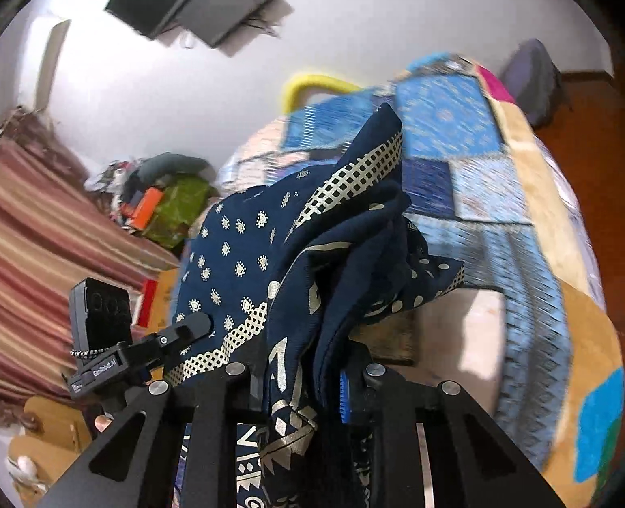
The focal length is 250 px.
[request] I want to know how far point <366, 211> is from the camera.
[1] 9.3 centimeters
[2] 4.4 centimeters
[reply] 1
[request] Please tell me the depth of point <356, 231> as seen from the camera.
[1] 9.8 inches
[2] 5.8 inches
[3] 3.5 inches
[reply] 3
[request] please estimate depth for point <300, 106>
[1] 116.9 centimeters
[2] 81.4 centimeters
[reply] 1
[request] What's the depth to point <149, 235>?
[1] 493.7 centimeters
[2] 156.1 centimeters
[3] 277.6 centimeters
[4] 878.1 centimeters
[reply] 2
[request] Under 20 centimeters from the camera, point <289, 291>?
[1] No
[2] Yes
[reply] 2
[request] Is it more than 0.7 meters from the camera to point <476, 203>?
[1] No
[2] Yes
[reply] 1
